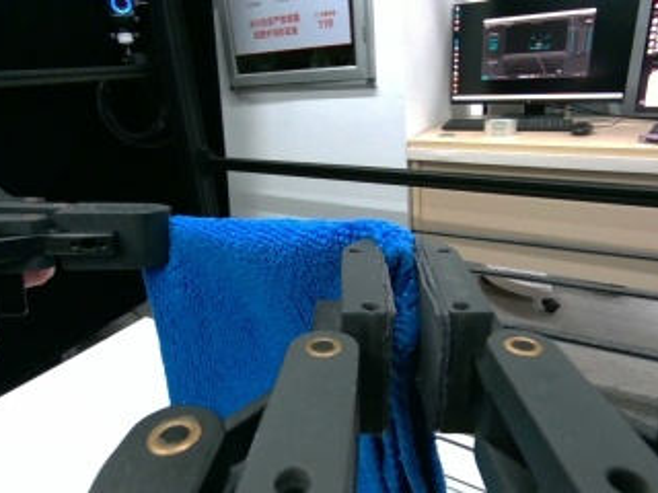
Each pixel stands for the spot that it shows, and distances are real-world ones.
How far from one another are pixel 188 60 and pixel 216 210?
0.542m

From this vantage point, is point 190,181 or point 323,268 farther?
point 190,181

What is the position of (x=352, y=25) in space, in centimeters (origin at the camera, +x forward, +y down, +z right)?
(143.7, -71.6, 7.8)

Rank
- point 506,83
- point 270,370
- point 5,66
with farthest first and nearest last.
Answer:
1. point 506,83
2. point 5,66
3. point 270,370

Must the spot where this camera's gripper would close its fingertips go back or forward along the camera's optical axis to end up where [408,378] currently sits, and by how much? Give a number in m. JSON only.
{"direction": "back", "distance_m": 0.022}

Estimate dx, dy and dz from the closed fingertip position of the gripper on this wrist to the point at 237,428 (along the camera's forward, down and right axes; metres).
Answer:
(-0.048, 0.019, -0.029)

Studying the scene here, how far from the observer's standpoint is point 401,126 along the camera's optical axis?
58.40 inches

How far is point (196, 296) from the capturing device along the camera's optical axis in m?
0.185

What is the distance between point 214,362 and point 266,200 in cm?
180.4

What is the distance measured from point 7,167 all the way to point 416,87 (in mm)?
1283

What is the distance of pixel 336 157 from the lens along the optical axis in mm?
1674

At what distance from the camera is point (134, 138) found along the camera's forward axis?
1.619 meters

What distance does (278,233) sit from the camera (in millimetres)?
150

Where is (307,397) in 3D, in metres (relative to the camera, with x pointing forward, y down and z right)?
(0.055, 0.019, -0.003)

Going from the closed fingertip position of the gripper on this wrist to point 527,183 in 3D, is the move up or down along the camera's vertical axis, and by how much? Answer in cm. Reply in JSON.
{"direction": "up", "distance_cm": 15.3}

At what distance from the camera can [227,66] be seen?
1783mm

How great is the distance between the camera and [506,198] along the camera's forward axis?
139.9 centimetres

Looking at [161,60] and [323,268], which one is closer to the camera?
[323,268]

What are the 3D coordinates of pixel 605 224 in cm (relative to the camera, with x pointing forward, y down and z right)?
(125.6, -6.4, 81.1)

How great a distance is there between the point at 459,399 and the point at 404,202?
5.085ft

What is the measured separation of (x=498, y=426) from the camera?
0.067 metres

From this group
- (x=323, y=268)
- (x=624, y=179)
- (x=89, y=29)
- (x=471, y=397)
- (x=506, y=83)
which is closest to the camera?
(x=471, y=397)

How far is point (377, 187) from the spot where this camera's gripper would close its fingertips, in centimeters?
154.4

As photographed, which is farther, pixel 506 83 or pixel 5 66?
pixel 506 83

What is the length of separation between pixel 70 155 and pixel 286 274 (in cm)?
159.7

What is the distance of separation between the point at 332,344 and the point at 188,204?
5.790 ft

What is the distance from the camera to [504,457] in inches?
2.55
